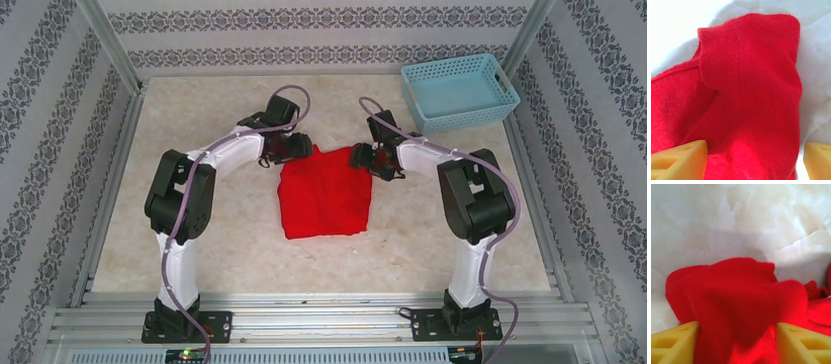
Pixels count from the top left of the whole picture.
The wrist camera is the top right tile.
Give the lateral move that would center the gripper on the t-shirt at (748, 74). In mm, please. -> 5 mm to the left.
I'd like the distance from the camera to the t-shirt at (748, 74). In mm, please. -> 81 mm.
